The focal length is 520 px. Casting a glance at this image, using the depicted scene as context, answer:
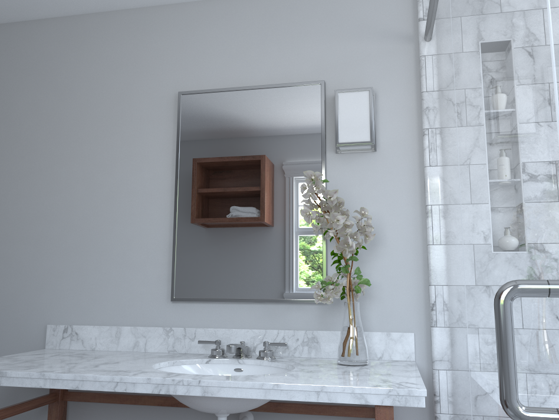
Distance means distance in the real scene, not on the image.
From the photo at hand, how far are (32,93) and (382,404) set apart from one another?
2261 mm

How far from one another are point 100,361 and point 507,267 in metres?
1.79

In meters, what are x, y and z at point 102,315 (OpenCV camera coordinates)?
(-0.81, 0.48, 2.40)

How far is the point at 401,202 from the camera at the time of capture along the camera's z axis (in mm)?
2211

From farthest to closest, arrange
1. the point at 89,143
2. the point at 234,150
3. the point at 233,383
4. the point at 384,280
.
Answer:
the point at 89,143 → the point at 234,150 → the point at 384,280 → the point at 233,383

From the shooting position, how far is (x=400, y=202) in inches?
87.1

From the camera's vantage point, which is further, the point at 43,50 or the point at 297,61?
the point at 43,50

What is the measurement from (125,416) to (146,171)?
3.62 ft

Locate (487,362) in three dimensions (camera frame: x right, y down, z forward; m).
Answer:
(0.87, 0.63, 2.20)

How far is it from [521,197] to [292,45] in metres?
1.34

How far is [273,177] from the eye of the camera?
7.58ft

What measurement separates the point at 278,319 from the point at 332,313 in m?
0.23

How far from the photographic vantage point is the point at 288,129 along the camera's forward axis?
7.65 feet

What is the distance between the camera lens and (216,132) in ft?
7.87

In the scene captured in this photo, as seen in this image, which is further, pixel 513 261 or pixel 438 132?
pixel 438 132

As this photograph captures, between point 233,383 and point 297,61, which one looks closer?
point 233,383

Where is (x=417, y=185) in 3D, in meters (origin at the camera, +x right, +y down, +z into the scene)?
(0.58, -0.10, 2.21)

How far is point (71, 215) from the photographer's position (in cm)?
251

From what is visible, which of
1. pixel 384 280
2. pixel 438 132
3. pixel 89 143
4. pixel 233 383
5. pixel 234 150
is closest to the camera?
pixel 233 383

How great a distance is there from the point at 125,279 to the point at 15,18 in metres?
1.51

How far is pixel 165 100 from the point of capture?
8.21 feet

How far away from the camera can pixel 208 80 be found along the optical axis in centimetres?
247

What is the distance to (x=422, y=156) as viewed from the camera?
7.29 ft
